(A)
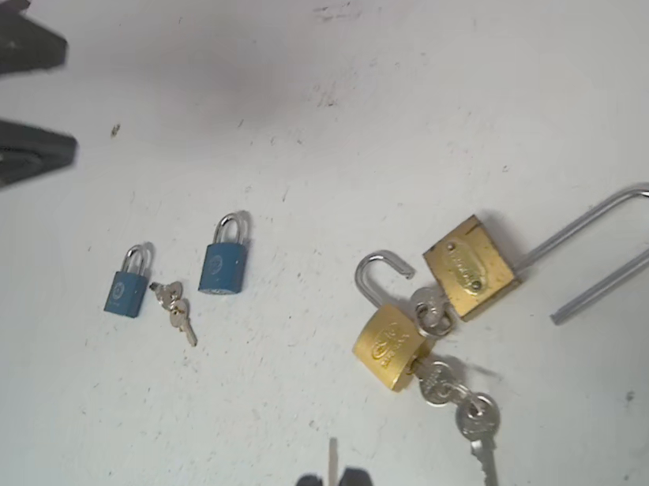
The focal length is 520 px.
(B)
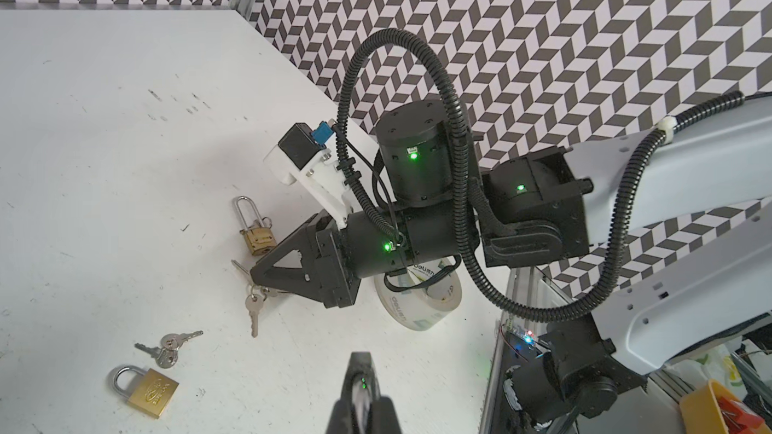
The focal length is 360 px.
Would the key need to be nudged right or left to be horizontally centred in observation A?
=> left
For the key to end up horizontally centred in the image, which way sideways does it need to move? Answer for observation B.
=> right
